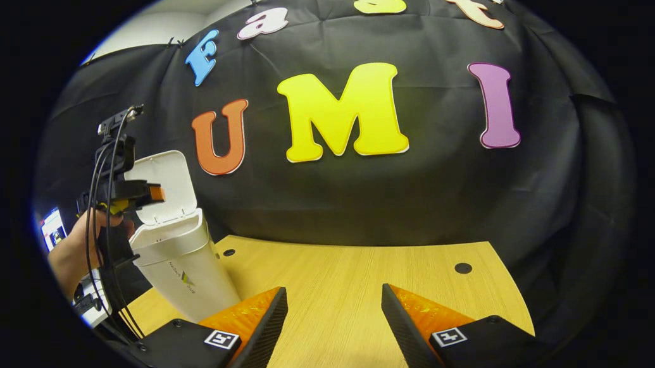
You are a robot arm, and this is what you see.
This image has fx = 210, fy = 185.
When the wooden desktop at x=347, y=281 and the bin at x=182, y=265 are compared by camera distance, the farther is the wooden desktop.
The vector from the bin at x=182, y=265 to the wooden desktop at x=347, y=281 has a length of 421 mm.
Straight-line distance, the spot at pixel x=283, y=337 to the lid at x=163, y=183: 527 mm.
